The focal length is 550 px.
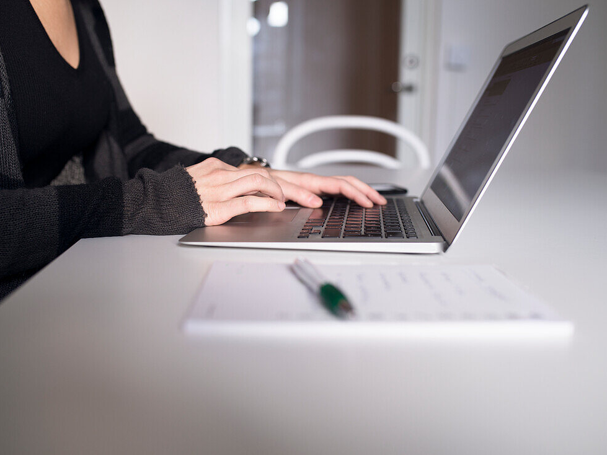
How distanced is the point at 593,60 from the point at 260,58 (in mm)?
1900

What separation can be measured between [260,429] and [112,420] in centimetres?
6

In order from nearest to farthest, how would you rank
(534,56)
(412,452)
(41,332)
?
1. (412,452)
2. (41,332)
3. (534,56)

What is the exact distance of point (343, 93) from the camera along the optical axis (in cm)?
333

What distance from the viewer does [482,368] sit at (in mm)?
286

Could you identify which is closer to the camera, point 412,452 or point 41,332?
point 412,452

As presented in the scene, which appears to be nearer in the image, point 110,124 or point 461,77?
point 110,124

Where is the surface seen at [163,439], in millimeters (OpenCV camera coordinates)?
(-58, 88, 227)

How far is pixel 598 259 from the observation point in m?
0.52

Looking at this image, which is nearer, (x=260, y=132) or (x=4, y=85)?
(x=4, y=85)

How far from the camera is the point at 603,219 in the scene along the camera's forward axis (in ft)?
2.38

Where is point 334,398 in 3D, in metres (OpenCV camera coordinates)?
(0.01, 0.08, 0.26)

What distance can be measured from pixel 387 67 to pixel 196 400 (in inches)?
125

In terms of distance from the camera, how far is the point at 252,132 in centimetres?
326

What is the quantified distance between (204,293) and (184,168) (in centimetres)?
28

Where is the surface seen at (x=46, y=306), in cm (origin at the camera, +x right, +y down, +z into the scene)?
(-17, 5, 36)

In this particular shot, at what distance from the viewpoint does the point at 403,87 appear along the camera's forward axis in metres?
3.11

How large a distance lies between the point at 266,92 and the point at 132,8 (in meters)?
1.05

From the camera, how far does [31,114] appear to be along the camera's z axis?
0.77m

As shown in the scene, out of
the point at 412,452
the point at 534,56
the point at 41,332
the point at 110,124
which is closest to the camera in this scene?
the point at 412,452

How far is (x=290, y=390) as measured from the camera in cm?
26

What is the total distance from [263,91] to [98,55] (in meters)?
2.27

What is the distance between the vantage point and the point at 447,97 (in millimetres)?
2923
